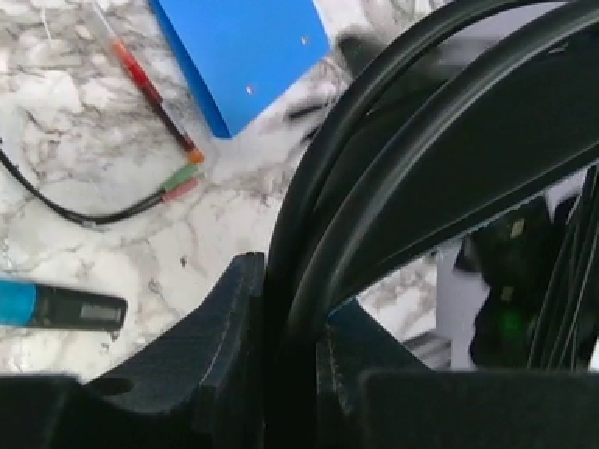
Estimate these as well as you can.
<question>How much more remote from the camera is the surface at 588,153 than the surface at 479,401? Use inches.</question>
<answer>2.7 in</answer>
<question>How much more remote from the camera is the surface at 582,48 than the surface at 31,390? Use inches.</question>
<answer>3.2 in</answer>
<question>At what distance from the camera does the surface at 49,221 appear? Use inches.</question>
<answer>15.7 in</answer>
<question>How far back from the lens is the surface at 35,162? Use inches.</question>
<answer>15.2 in</answer>
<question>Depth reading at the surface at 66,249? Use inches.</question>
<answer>16.1 in</answer>
